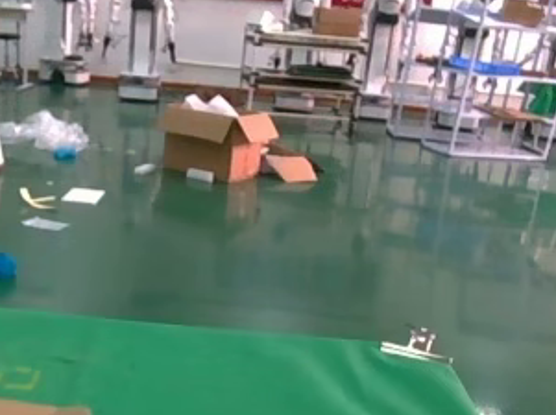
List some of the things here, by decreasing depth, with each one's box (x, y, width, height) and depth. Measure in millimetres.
1. open cardboard box: [159, 105, 120, 78]; 4377 mm
2. white paper sheet: [63, 188, 42, 17]; 3908 mm
3. metal binder clip: [381, 326, 72, 39]; 808 mm

